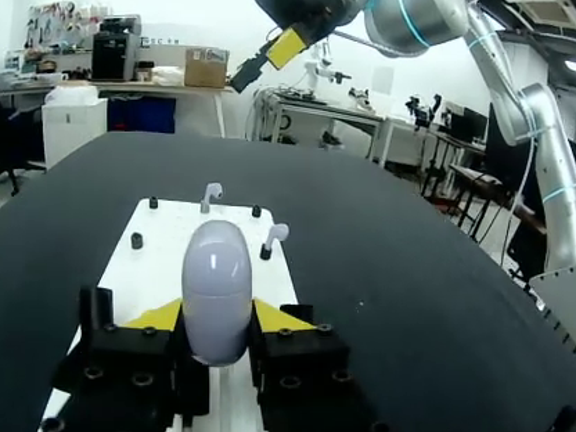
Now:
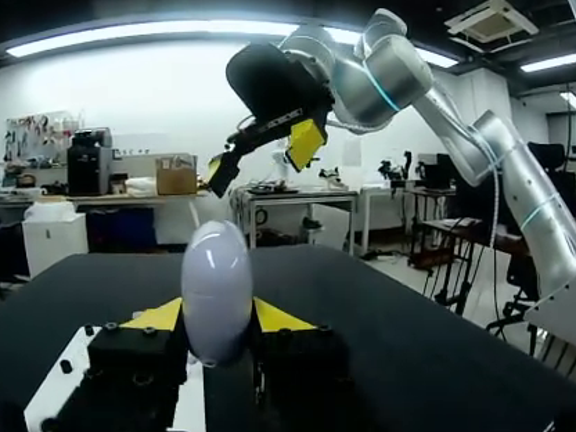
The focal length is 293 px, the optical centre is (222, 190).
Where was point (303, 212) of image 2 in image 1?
[326, 126]
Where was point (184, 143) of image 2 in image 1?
[218, 36]
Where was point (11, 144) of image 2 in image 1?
[33, 31]
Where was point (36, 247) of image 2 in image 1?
[54, 132]
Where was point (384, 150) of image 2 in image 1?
[415, 86]
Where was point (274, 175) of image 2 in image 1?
[304, 83]
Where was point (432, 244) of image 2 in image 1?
[442, 193]
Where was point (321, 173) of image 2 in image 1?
[351, 92]
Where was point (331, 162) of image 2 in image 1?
[362, 83]
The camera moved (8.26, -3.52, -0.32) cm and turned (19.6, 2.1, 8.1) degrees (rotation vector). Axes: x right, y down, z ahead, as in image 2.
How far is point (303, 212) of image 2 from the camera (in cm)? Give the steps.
In image 1: (326, 126)
Lens distortion: too large to triangulate
Estimated depth ≈ 324.8 cm
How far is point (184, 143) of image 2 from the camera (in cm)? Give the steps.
In image 1: (218, 36)
Lens distortion: too large to triangulate
Estimated depth ≈ 306.9 cm
